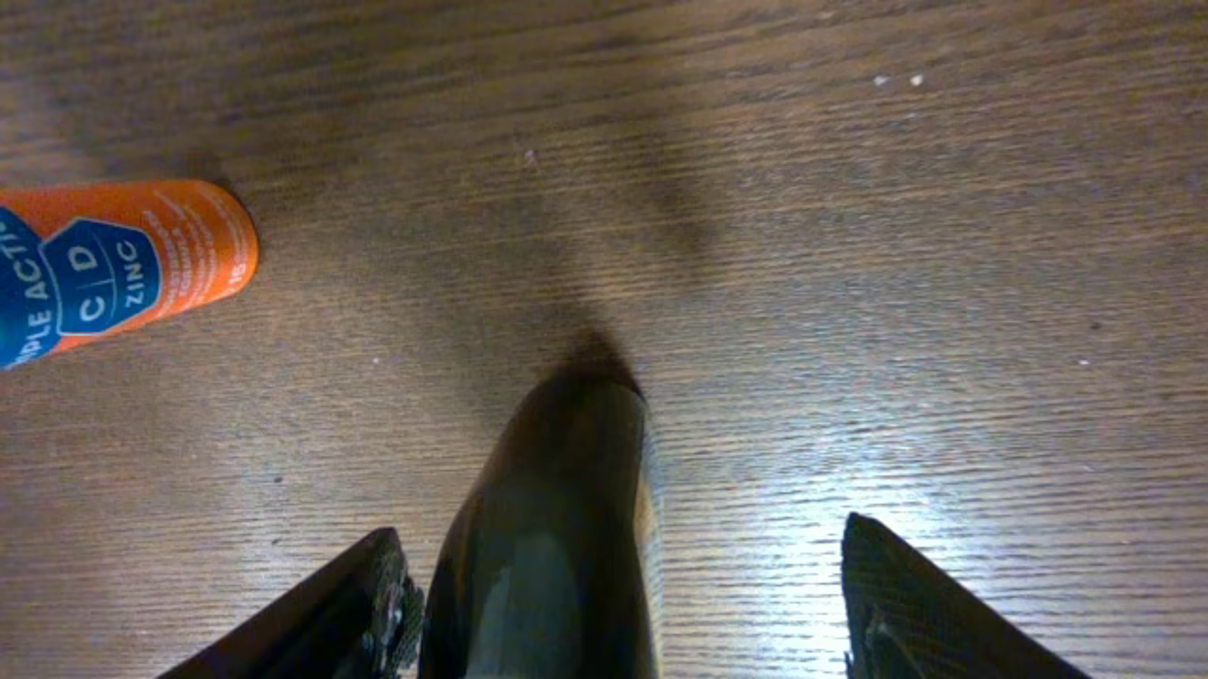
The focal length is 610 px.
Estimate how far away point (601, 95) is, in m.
0.129
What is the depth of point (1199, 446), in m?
0.139
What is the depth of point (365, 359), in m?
0.152
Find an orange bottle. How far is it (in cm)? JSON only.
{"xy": [123, 253], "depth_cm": 10.8}
